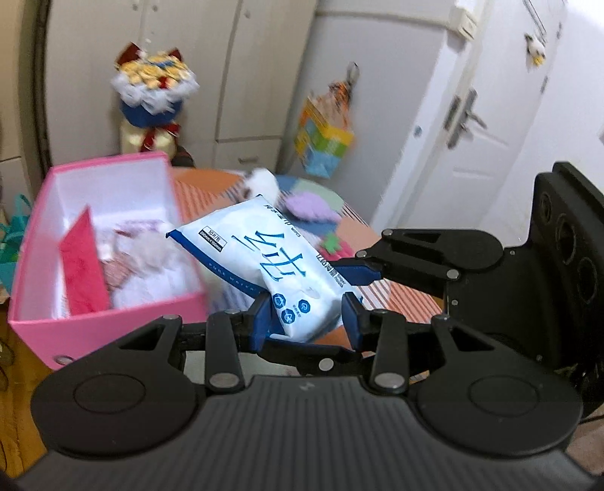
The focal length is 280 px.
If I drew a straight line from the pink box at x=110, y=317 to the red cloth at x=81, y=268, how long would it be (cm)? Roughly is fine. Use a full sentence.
The pink box at x=110, y=317 and the red cloth at x=81, y=268 are 15 centimetres apart.
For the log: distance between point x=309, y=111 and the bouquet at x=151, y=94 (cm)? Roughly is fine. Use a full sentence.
The vector from point x=309, y=111 to the bouquet at x=151, y=94 has a length of 59 centimetres.
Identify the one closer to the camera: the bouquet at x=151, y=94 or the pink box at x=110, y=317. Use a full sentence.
The bouquet at x=151, y=94 and the pink box at x=110, y=317 differ in depth, and the closer of them is the pink box.
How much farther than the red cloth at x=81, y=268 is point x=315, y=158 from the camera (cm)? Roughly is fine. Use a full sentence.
Compared with the red cloth at x=81, y=268, point x=315, y=158 is farther from the lens by 68 centimetres.
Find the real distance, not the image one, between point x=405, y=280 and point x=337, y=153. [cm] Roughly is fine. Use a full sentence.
The distance separating point x=405, y=280 and point x=337, y=153 is roughly 84 centimetres.
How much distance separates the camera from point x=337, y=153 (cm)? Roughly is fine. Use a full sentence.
From the viewpoint of this photo, point x=337, y=153 is 95 centimetres away.
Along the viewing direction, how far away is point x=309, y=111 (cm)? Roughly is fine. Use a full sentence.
From the lens, point x=309, y=111 is about 100 centimetres away.
